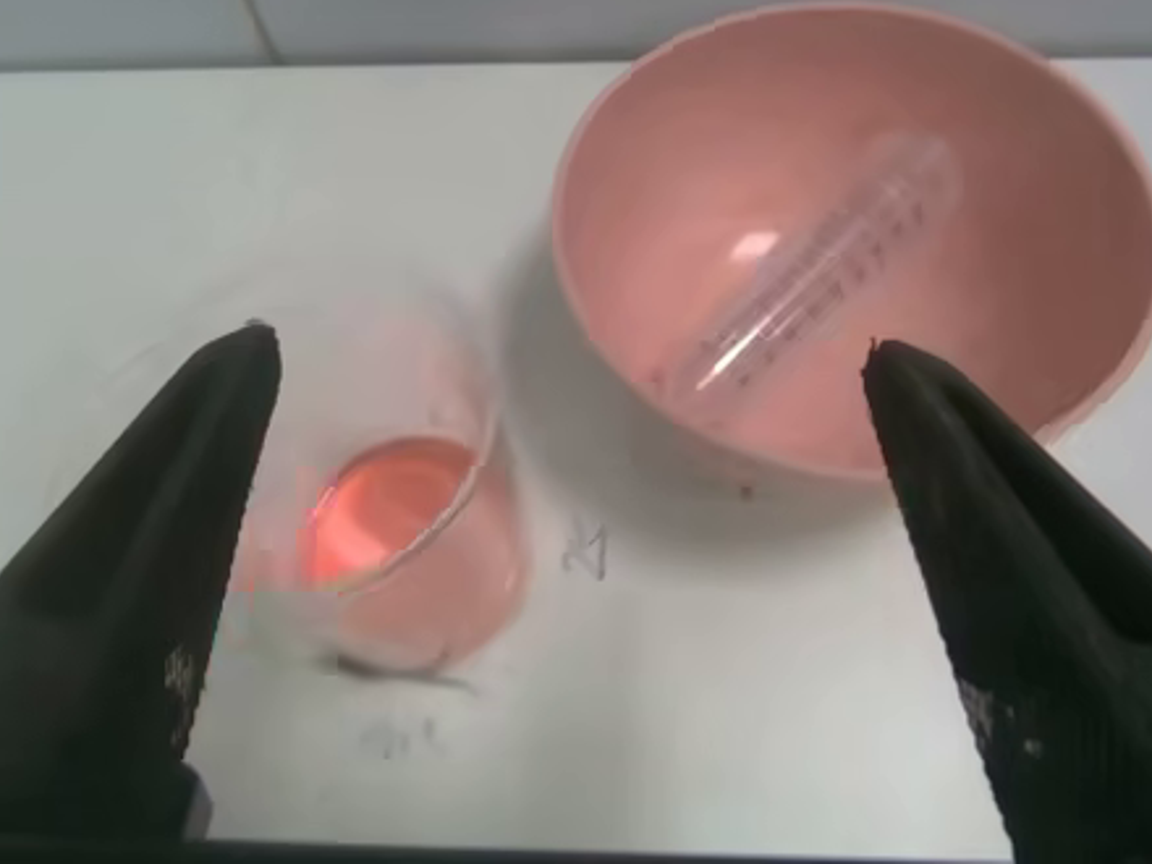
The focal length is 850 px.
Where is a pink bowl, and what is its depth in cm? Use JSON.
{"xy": [1030, 134], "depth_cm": 23.6}
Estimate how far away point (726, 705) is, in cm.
23.6
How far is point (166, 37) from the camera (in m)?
0.370
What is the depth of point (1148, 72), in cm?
31.5
